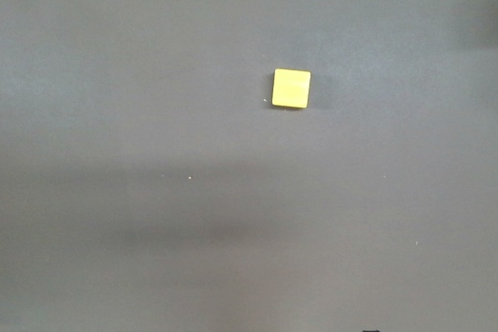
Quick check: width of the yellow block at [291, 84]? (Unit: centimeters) 5.1
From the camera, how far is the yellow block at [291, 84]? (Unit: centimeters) 51.3
